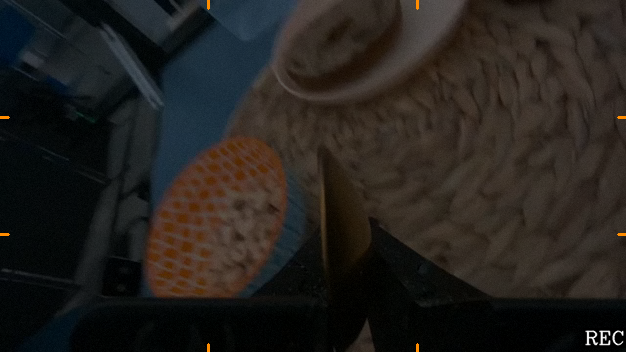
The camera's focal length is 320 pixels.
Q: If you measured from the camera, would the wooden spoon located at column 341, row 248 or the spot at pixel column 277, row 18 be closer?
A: the wooden spoon located at column 341, row 248
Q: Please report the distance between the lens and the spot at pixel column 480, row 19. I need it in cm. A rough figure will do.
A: about 23 cm
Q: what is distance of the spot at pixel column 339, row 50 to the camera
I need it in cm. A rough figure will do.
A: about 26 cm
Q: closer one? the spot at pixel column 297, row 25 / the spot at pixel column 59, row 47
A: the spot at pixel column 297, row 25
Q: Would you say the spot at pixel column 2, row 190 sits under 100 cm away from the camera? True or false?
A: false
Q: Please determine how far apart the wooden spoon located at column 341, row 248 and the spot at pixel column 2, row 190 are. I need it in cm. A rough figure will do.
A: about 271 cm
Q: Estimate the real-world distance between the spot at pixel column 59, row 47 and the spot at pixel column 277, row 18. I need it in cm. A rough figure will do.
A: about 469 cm
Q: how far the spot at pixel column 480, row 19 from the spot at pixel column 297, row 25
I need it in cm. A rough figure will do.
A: about 17 cm
